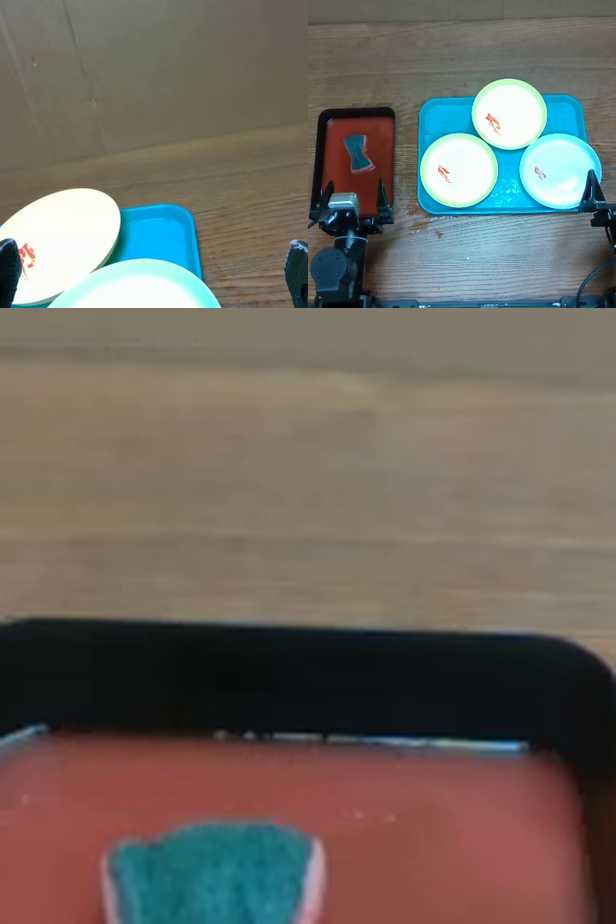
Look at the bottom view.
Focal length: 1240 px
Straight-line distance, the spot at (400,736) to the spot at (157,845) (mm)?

roughly 89 mm

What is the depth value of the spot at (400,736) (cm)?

36 cm, roughly.

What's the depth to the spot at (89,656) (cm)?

I'd say 36 cm.

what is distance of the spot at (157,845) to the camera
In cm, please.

31 cm, roughly.

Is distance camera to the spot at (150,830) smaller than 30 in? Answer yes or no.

Yes

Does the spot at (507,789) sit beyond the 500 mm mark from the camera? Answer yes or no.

No

